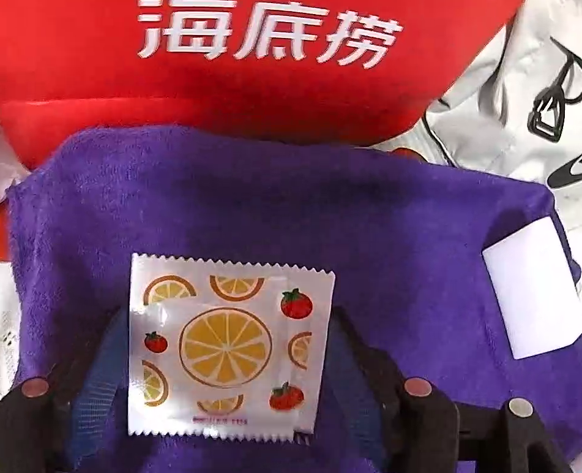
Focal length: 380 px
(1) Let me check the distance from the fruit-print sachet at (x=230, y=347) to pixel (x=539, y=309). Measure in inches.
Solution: 8.2in or so.
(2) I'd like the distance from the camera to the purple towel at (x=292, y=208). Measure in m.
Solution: It's 0.179m away.
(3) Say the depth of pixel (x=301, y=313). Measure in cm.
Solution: Approximately 11.7cm.
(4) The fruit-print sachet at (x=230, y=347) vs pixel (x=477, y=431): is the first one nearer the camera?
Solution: no
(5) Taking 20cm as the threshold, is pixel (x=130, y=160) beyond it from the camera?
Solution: no
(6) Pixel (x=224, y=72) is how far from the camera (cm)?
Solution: That's 12.9cm.
